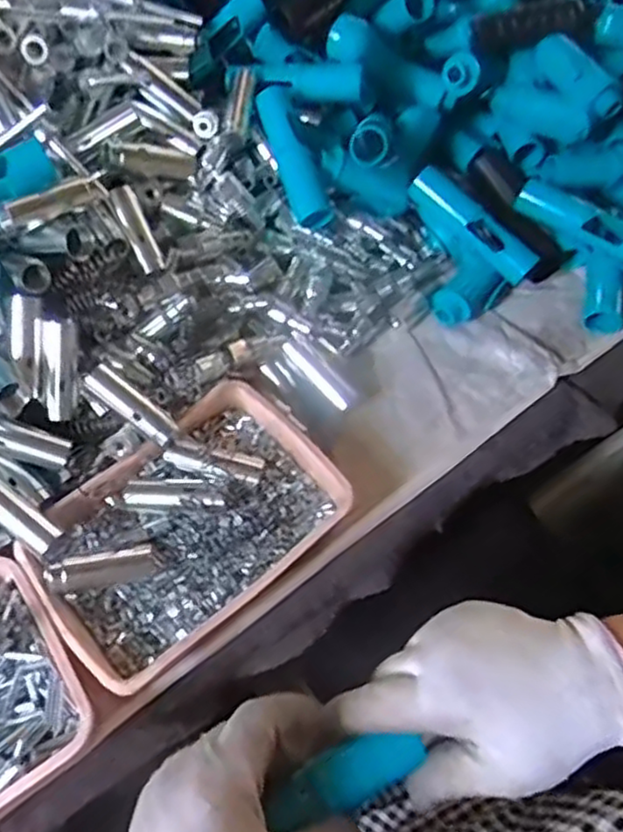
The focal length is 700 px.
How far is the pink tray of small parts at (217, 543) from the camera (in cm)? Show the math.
Endpoints: (58, 630), (302, 428)
Physical size ≈ 21.8 cm
Size in pixels = √((302 − 58)² + (630 − 428)²) = 317 px
Distance = focal length × physical size ÷ size in pixels = 700 × 21.8 ÷ 317 = 48.1 cm
